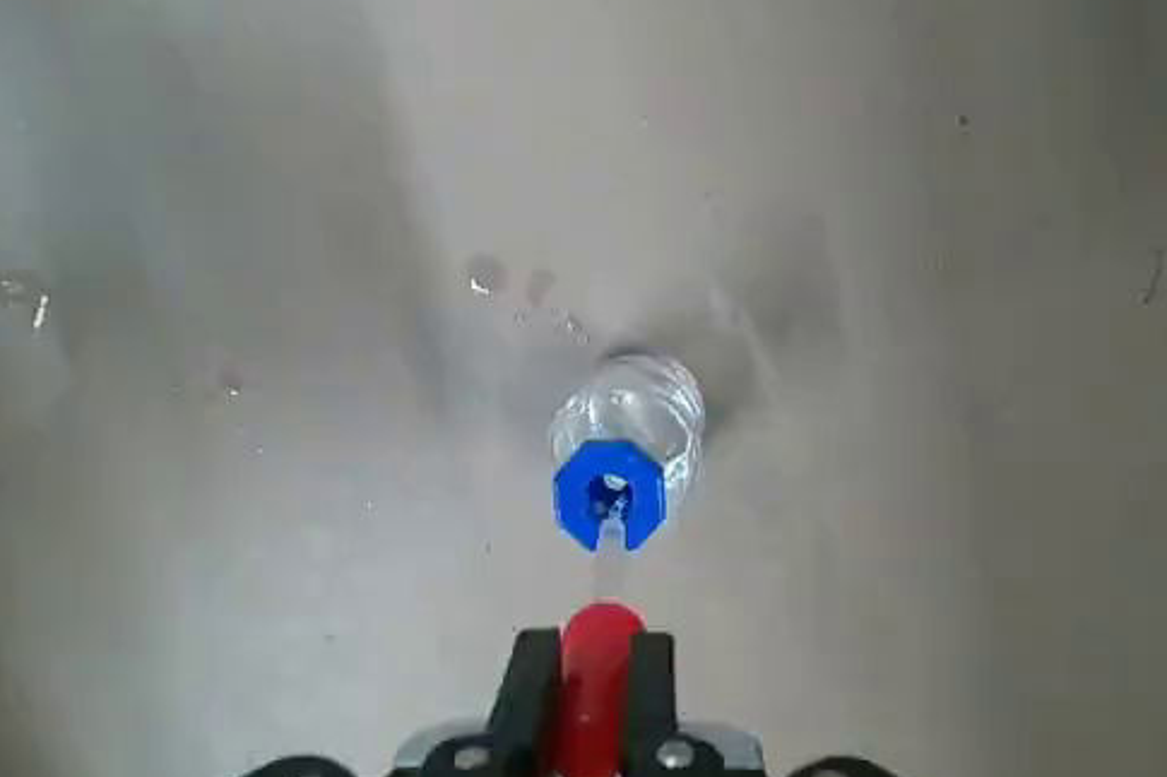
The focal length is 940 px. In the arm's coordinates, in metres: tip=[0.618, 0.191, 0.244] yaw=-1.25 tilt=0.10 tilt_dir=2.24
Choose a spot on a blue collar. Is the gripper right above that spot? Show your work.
Blue collar: pixel (612, 484)
Spot straight below the gripper: (671, 440)
Gap right in the image ≈ -0.017 m
Gap up in the image ≈ -0.009 m
Image right, in the arm's axes = (cos(yaw), sin(yaw)) = (cos(-1.25), sin(-1.25)) = (0.315, -0.949)
Image up, in the arm's axes = (-sin(yaw), cos(yaw)) = (0.949, 0.315)
Move = gap right * image right + gap up * image up = -0.017 * (0.315, -0.949) + (-0.009) * (0.949, 0.315) = (-0.014, 0.013) m
Goal = tip + move = (0.618, 0.191) + (-0.014, 0.013) = (0.604, 0.204) m
Distance to move = sqrt((-0.014)^2 + 0.013^2) = 0.019 m
Lined up (within 0.02 m)? 0.019 < 0.02, so yes
